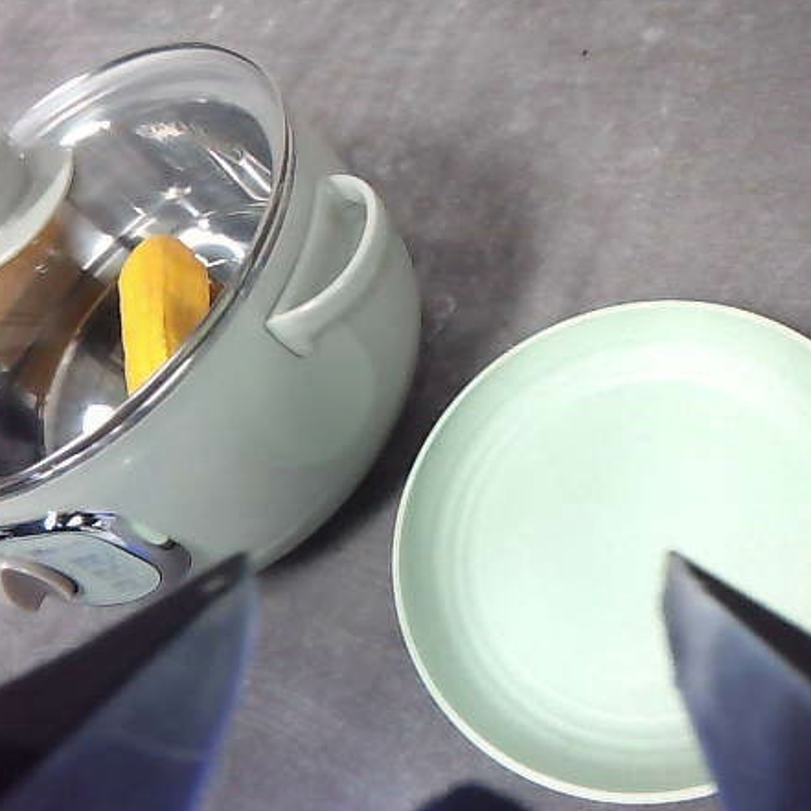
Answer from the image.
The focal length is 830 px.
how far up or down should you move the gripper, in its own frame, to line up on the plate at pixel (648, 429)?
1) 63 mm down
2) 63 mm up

1

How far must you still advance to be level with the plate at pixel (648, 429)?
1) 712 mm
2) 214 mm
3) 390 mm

2

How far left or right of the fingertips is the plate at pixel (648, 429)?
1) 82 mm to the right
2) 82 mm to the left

1

